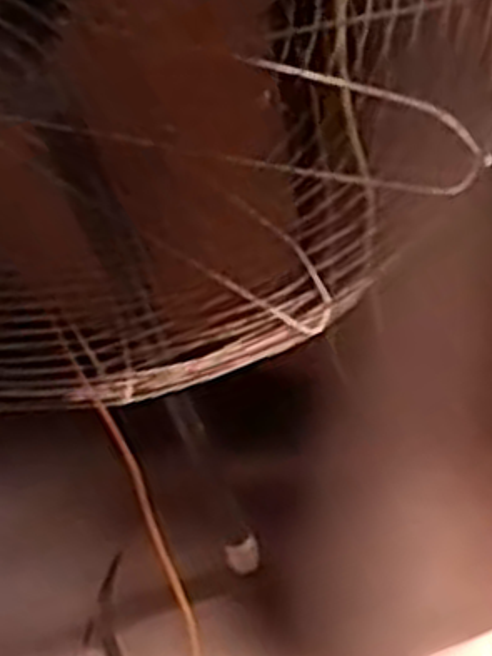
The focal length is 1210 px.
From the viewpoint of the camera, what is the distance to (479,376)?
150.4cm

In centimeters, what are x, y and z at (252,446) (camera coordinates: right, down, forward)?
(0.9, 16.3, 166.1)

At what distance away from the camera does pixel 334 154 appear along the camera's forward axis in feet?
3.100

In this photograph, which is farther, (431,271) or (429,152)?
(431,271)

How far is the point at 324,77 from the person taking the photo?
0.904m

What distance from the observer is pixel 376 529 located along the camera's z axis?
1.568m

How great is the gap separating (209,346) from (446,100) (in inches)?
12.07

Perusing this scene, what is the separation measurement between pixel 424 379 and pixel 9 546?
0.651 m

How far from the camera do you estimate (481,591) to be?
1478 mm

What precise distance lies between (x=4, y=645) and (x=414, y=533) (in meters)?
0.583

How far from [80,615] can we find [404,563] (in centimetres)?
45.3

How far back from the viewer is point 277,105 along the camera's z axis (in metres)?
0.926

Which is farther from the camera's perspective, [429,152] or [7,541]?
[7,541]

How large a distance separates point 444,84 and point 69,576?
1.018 meters

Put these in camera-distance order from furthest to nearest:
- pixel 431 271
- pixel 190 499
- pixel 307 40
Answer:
pixel 190 499, pixel 431 271, pixel 307 40

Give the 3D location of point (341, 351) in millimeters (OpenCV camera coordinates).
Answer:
(125, 31, 1591)

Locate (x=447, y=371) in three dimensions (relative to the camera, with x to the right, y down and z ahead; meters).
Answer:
(0.257, 0.055, 1.529)

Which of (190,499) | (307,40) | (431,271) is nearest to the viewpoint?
(307,40)

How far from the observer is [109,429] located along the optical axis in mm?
1691

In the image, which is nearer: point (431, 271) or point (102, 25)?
point (102, 25)

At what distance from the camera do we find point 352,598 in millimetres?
1561

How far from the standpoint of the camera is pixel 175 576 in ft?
5.355

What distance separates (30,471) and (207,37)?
1.003 metres
